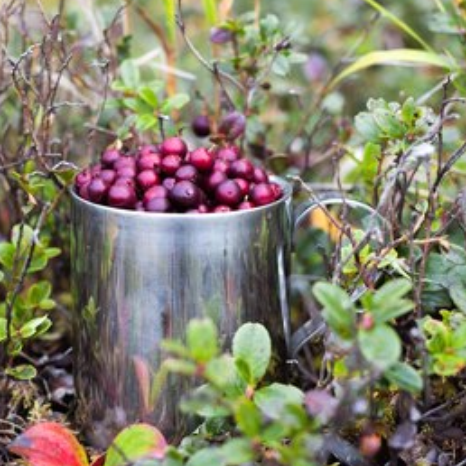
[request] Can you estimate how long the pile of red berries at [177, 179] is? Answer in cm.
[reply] 7.2
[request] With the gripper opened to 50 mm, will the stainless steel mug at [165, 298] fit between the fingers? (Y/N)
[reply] N
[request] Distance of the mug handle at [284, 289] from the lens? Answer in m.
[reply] 0.481
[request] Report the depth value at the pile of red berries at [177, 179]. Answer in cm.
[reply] 46.1
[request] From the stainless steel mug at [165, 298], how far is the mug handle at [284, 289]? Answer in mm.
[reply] 51
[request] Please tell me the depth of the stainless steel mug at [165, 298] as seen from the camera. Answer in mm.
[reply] 455
